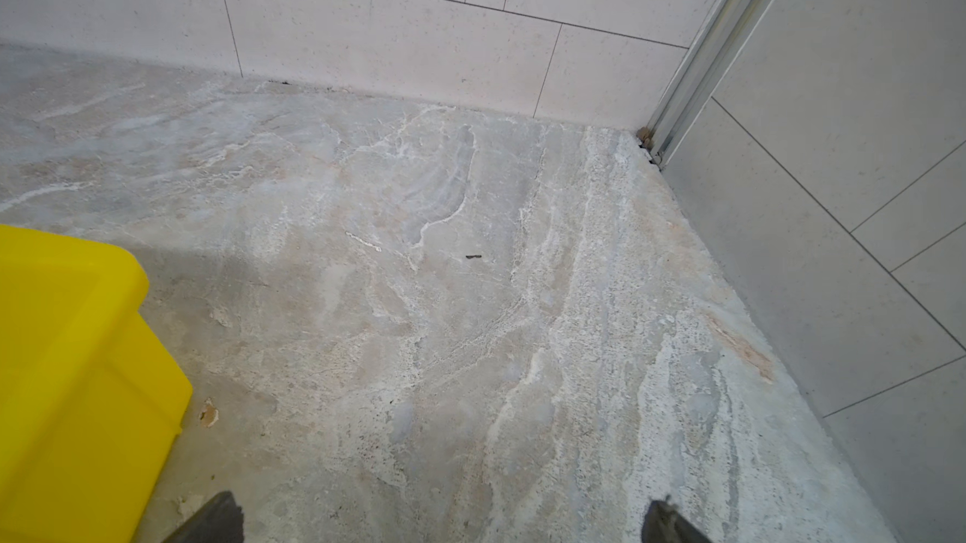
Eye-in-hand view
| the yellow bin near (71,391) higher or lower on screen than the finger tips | Higher. |
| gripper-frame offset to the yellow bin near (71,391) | Left by 9.8 centimetres; up by 2.7 centimetres; forward by 1.4 centimetres. |
